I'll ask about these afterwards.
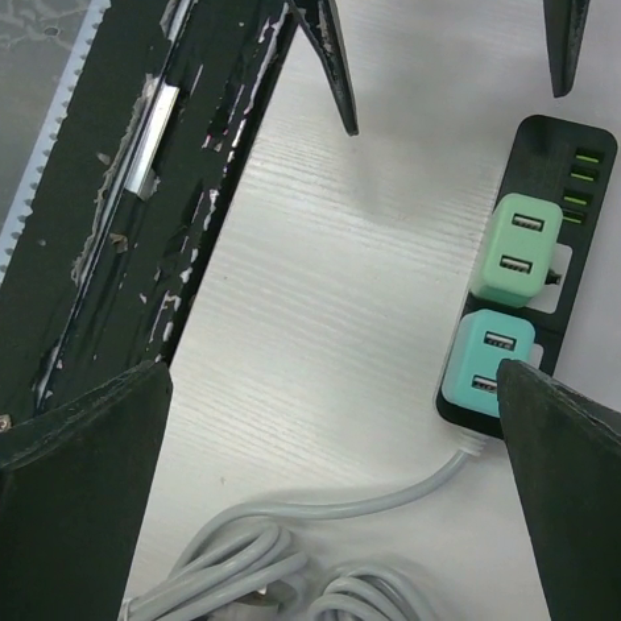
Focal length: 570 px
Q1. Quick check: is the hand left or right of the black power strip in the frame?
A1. left

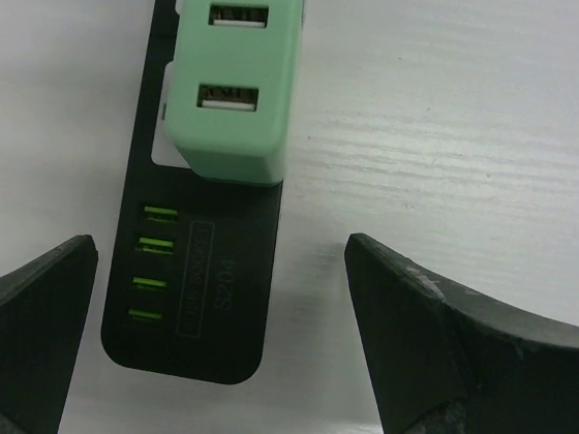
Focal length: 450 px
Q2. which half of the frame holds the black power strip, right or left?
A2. left

